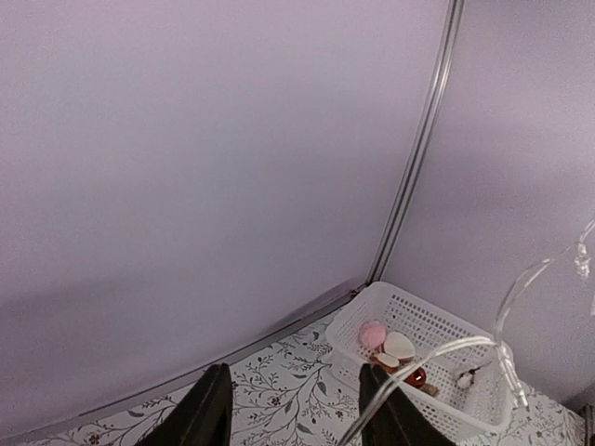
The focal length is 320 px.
Operator: What is the true 3D distance from the spot at x=226, y=268 to the spot at x=196, y=387?
A. 37.3 centimetres
B. 141.3 centimetres
C. 274.9 centimetres
D. 72.6 centimetres
Robot: A. 37.3 centimetres
Operator: What distance is there between the spot at x=87, y=221 and the spot at x=149, y=272?
A. 10.5 centimetres
B. 5.9 centimetres
Robot: A. 10.5 centimetres
Operator: Which is further into the scene, the spot at x=87, y=221 or the spot at x=196, y=387?
A. the spot at x=196, y=387
B. the spot at x=87, y=221
Robot: B. the spot at x=87, y=221
Operator: If I'm looking through this camera, how far away is the spot at x=149, y=272?
A. 52.8 centimetres
B. 14.7 centimetres
C. 22.5 centimetres
D. 34.5 centimetres
Robot: D. 34.5 centimetres
Operator: Of the two, the spot at x=226, y=268 and the spot at x=376, y=98, which is closest to the camera?
A. the spot at x=376, y=98
B. the spot at x=226, y=268
Robot: B. the spot at x=226, y=268
Operator: Does the spot at x=154, y=29 fall at a range of less than 40 centimetres from the camera?
A. Yes
B. No
Robot: A. Yes
